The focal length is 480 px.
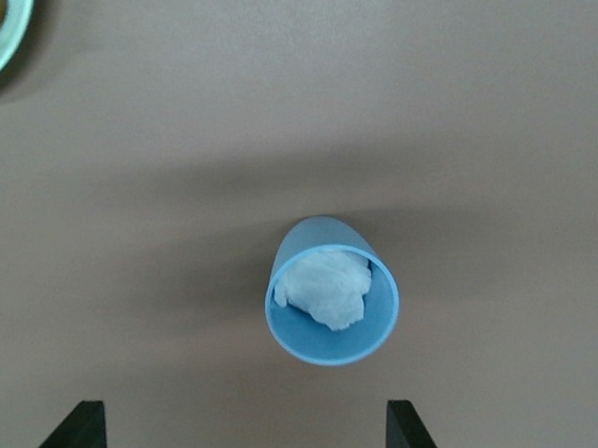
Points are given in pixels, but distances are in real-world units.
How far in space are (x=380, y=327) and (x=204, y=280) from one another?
0.153 meters

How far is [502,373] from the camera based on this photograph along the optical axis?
42.0cm

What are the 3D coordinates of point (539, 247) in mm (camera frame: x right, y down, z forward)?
(192, 19, 388)

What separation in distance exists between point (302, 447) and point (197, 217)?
0.775ft

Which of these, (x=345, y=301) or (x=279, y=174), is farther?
(x=279, y=174)

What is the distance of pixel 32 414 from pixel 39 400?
17 mm

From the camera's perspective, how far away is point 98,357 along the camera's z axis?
400mm

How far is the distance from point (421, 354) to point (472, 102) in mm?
210

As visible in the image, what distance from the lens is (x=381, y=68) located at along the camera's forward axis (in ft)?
1.127

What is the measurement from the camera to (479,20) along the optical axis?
33.7 cm

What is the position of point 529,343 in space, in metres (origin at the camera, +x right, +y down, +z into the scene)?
(0.197, 0.102, 0.412)

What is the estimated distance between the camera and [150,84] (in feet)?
1.113

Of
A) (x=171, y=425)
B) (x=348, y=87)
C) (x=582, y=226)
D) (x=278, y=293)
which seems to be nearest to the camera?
(x=278, y=293)

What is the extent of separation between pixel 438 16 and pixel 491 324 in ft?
0.815

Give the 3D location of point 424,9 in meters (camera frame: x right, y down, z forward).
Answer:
(0.086, -0.149, 0.334)

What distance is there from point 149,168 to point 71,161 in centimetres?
5.9

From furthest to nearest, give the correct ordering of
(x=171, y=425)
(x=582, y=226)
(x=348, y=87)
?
(x=171, y=425) > (x=582, y=226) > (x=348, y=87)

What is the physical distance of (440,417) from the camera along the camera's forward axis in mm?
431

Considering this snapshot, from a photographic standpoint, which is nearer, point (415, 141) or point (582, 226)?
point (415, 141)

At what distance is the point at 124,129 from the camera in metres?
0.348

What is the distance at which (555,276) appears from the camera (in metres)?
0.396

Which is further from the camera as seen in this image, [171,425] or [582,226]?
[171,425]

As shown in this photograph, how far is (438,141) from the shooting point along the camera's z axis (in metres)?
0.360
